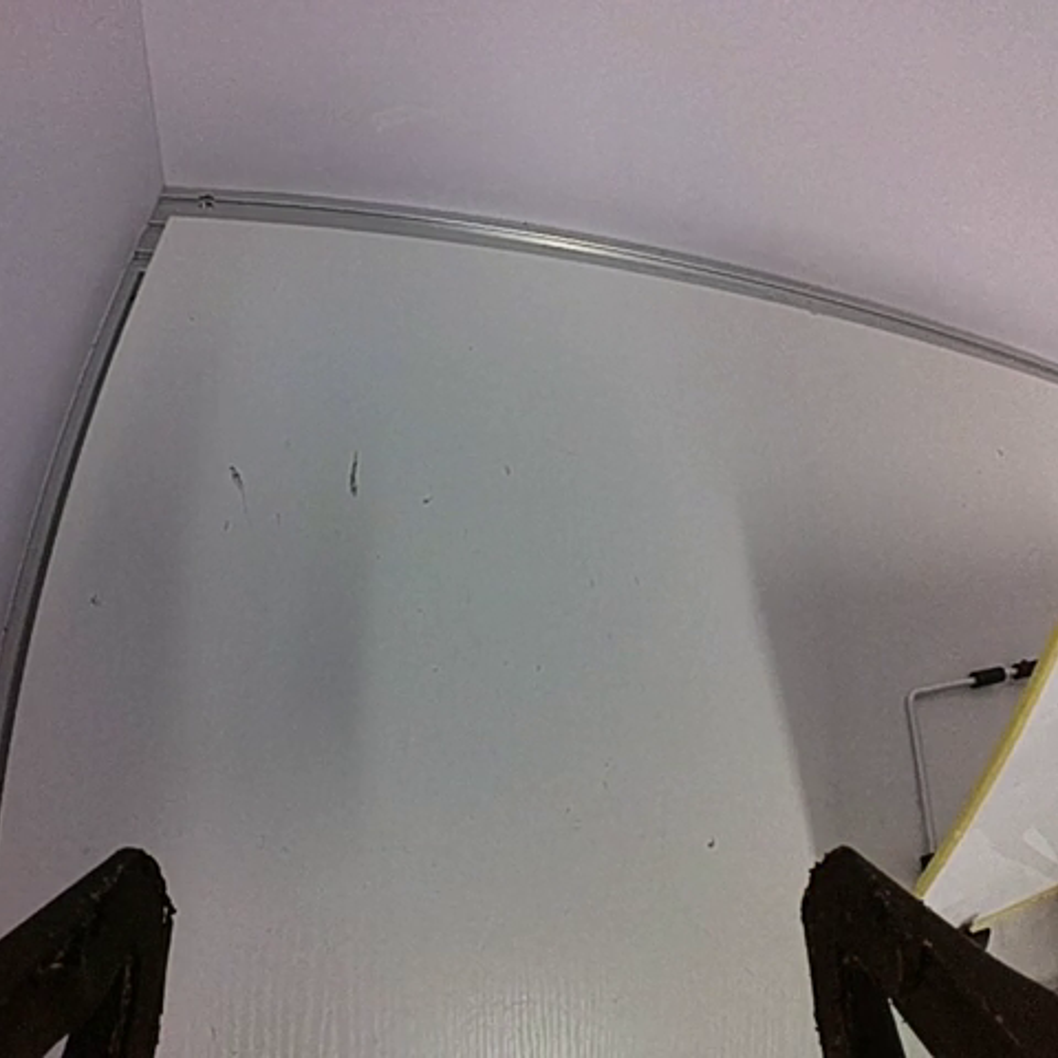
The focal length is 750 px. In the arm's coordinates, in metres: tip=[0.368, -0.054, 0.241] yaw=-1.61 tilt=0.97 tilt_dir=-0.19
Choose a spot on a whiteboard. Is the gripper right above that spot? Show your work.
Whiteboard: at (499, 596)
Where the gripper would land: (379, 893)
Gap right in the image ≈ 0.053 m
Gap up in the image ≈ 0.147 m
Image right, in the arm's axes = (cos(yaw), sin(yaw)) = (cos(-1.61), sin(-1.61)) = (-0.039, -0.999)
Image up, in the arm's axes = (-sin(yaw), cos(yaw)) = (0.999, -0.039)
Move = gap right × image right + gap up × image up = 0.053 × (-0.039, -0.999) + 0.147 × (0.999, -0.039) = (0.145, -0.059) m
Goal = tip + move = (0.368, -0.054) + (0.145, -0.059) = (0.513, -0.113) m
Distance to move = √(0.145² + (-0.059)²) = 0.157 m
Lined up (within 0.02 m)? 0.157 ≥ 0.02, so no
